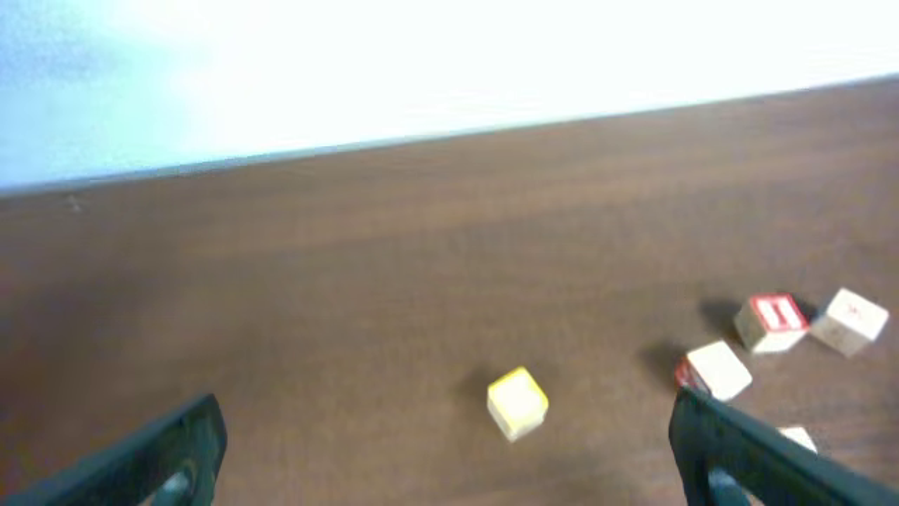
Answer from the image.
<question>Looking down the gripper's axis, how far ahead of the tips is the yellow-bordered block located at (516, 398)? Measure in mm. Return JSON.</question>
<answer>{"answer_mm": 156}</answer>
<question>Quick check: fingertips to the red-bordered block located at (773, 325), along the approach axis, how far? Measure in mm. Return JSON.</question>
<answer>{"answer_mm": 197}</answer>
<question>The red-bordered block located at (773, 325) — left of the gripper or not? Return JSON.</question>
<answer>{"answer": false}</answer>
<question>For the yellow-bordered block located at (516, 398), what's the left/right correction for the gripper? Measure in mm. Return JSON. Use signs: + is right.</question>
<answer>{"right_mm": 43}</answer>
